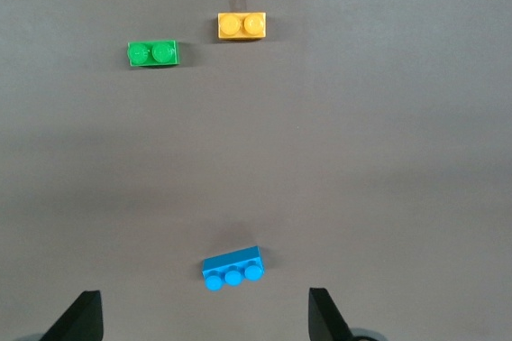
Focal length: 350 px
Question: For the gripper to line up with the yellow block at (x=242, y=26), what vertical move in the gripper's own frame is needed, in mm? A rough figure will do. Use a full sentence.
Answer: Looking through the wrist camera, the vertical separation between the gripper's forward line and the yellow block at (x=242, y=26) is 216 mm up.

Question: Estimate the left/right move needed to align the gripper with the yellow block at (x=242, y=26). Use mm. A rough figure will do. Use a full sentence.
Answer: The lateral shift required before the jaws line up with the yellow block at (x=242, y=26) is 28 mm to the right.

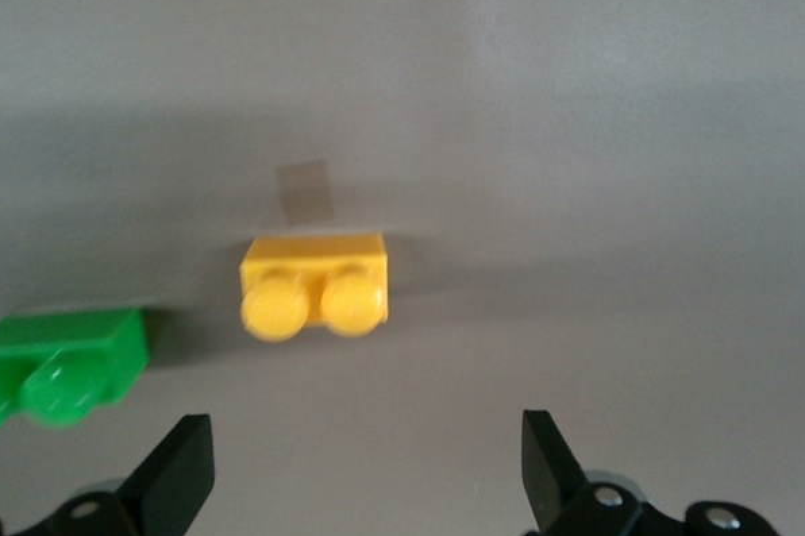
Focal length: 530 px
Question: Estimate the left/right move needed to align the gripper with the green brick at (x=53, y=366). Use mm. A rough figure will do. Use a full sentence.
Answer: The lateral shift required before the jaws line up with the green brick at (x=53, y=366) is 138 mm to the left.

